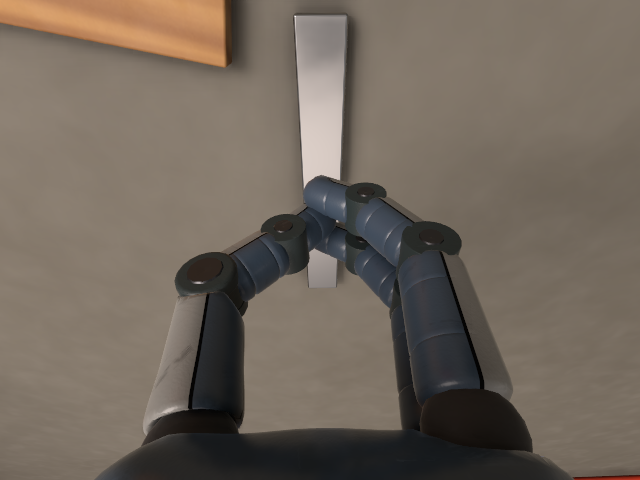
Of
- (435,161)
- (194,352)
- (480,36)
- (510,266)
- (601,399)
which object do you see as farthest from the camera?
(601,399)

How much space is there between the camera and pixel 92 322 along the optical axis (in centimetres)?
41.4

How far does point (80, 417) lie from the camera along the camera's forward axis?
2.106 ft

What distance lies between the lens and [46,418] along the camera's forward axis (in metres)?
0.64

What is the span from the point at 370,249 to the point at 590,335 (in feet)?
1.78

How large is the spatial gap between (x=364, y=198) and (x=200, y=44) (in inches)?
6.88

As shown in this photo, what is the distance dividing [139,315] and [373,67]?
0.42 metres

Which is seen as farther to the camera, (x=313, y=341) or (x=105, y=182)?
(x=313, y=341)

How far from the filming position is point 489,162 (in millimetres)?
261

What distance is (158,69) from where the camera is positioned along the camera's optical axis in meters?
0.21

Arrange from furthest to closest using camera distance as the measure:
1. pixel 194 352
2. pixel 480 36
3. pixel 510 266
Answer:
pixel 510 266, pixel 480 36, pixel 194 352

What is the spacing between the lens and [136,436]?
28.49 inches

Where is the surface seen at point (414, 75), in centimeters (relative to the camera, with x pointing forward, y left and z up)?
(21.6, -7.0, 12.3)

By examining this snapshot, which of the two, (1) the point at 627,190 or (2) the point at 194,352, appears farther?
(1) the point at 627,190

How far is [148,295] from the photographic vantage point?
1.236 ft

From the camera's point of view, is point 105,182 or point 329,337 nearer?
point 105,182

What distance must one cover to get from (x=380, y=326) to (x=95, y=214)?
1.227 ft

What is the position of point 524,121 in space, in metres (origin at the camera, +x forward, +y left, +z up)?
(0.238, -0.168, 0.097)

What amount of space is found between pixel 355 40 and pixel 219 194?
0.17 m

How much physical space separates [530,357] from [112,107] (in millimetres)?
649

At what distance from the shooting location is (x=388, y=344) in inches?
17.96

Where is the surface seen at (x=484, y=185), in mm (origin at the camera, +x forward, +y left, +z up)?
(276, -156, 52)

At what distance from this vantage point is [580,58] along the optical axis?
0.21m
